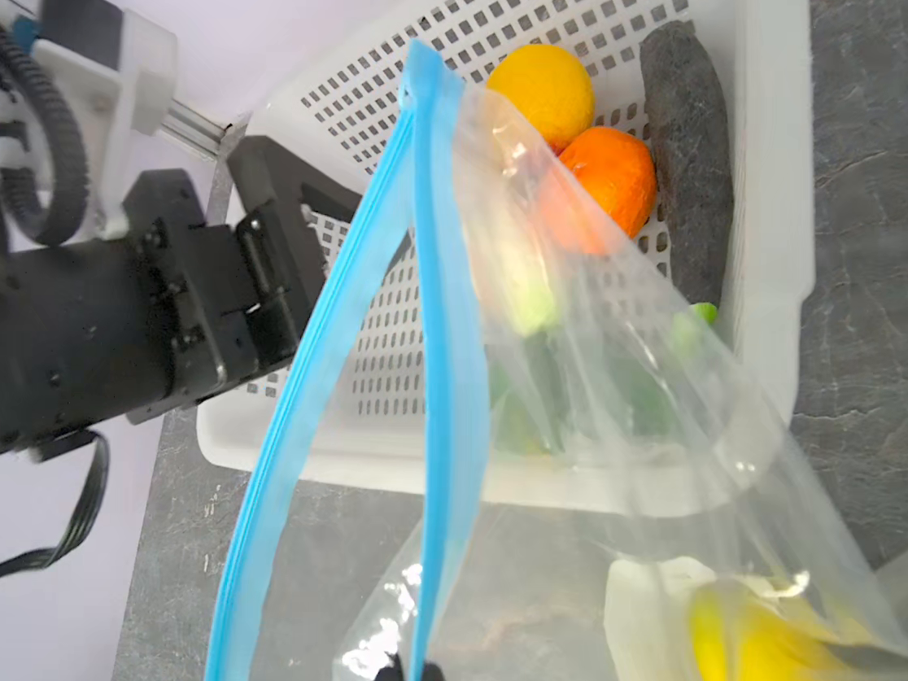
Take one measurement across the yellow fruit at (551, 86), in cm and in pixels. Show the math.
Real size ~ 3.8 cm
Opposite edges: (524, 116), (577, 60)
Size in pixels = sqrt((577 - 524)**2 + (116 - 60)**2) = 77 px
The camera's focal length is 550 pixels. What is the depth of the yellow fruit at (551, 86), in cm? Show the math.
Depth = focal length * real size / size in pixels = 550 * 3.8 / 77 = 27.1 cm
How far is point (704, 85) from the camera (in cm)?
25.1
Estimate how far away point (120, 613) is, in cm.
70.1
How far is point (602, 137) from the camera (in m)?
0.270
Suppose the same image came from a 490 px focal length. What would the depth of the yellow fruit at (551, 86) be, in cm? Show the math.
Depth = focal length * real size / size in pixels = 490 * 3.8 / 77 = 24.2 cm
